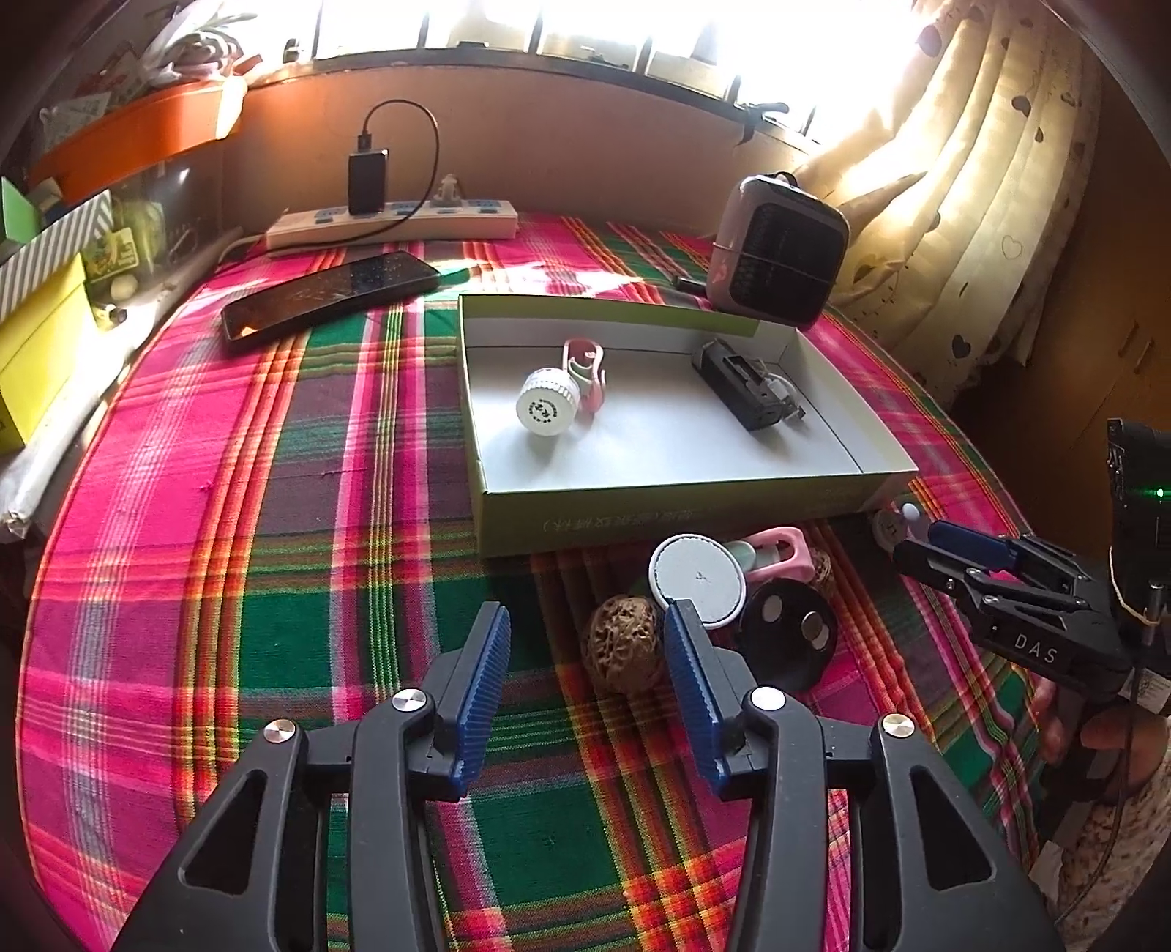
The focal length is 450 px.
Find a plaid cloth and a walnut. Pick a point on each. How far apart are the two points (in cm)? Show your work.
Plaid cloth: at (292, 586), depth ≈ 13.8 cm
Walnut: at (624, 644), depth ≈ 12.5 cm
Offset in the image plane ≈ 11.9 cm
Depth offset = 13.8 − 12.5 = 1.3 cm
Total distance = √(offset in the image plane² + depth offset²) = √(11.9² + 1.3²) = 12.0 cm
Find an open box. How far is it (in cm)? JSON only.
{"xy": [689, 506], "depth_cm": 16.7}
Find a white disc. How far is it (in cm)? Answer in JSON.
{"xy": [700, 578], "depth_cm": 14.0}
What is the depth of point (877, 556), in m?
0.21
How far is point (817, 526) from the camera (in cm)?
21.4
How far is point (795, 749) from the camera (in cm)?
6.1
